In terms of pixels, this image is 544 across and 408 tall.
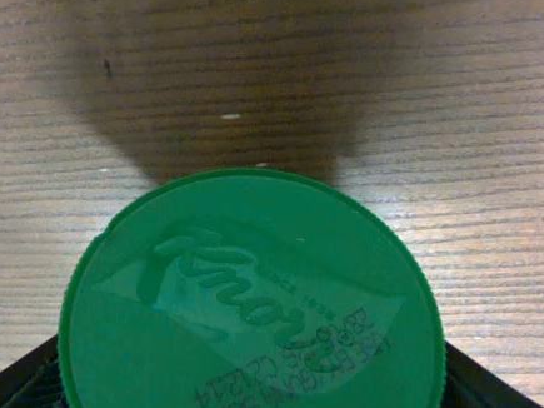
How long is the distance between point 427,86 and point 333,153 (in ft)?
0.103

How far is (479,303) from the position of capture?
148 mm

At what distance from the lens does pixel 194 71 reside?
113 millimetres

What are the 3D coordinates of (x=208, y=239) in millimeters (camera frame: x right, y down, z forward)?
(-12, 6, 72)

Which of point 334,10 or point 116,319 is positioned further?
point 334,10

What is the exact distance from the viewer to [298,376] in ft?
0.217

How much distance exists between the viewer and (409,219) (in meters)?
0.134

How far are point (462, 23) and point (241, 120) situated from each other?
6.4 centimetres

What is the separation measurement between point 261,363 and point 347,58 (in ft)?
0.276

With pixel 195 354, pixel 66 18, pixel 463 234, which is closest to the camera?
pixel 195 354

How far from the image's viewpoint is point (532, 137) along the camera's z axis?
0.407 feet

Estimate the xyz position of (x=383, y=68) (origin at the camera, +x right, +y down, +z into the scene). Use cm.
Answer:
(3.1, -3.8, 11.5)

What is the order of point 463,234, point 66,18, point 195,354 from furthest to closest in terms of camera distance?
point 463,234
point 66,18
point 195,354

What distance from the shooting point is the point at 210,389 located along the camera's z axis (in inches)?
2.53

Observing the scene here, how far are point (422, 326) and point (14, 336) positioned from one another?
0.150 m

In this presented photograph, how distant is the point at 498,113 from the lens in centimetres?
12.1

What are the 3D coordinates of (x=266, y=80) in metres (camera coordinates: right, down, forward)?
(-0.002, -0.035, 0.115)

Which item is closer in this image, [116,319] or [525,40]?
[116,319]

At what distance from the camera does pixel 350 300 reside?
70 millimetres

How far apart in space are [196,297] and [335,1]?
0.085 meters

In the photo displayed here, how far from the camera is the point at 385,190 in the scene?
0.424ft

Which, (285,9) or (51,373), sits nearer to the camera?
(51,373)

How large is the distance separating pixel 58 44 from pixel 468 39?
0.113 metres
